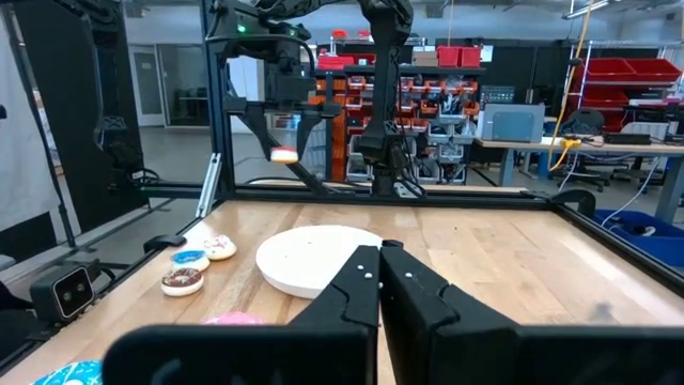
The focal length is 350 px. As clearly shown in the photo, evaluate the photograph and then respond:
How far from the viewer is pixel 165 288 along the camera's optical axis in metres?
0.42

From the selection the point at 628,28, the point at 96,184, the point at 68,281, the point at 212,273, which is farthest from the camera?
the point at 628,28

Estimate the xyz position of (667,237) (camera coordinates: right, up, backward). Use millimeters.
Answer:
(2066, -275, -2186)

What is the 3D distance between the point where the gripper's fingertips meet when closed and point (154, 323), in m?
0.36

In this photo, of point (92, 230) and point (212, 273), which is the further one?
point (92, 230)

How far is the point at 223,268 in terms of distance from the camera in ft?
1.60

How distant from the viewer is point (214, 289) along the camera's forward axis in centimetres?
43.7

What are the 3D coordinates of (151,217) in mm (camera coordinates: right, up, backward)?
(-1634, -192, -2902)

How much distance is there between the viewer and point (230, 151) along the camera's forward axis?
768 millimetres

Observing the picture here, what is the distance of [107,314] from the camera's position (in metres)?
0.39

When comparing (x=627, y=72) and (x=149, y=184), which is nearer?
(x=149, y=184)

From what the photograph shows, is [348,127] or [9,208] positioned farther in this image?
[348,127]

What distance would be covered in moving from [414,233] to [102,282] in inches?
18.91

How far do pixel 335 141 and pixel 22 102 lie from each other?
1.99 metres

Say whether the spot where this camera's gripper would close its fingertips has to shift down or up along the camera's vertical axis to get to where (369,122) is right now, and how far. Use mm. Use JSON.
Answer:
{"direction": "up", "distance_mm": 169}

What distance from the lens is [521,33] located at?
447.9 centimetres

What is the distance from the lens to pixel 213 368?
0.04 metres

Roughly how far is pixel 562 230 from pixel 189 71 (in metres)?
5.10

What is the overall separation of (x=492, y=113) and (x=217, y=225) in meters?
2.09

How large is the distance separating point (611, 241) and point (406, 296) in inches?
25.73

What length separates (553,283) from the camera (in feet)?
1.50

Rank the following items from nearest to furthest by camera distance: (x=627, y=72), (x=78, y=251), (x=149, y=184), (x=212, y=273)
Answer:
(x=212, y=273)
(x=149, y=184)
(x=78, y=251)
(x=627, y=72)

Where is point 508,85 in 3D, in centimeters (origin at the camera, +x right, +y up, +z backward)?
(200.1, 134.2, -419.5)

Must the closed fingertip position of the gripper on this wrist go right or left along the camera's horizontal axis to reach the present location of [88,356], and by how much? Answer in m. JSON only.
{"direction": "left", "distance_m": 0.254}

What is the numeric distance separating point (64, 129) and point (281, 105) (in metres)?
2.48

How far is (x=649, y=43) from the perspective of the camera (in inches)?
165.37

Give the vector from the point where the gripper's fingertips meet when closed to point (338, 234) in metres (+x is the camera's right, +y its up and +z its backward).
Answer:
(-0.021, -0.047, -0.457)
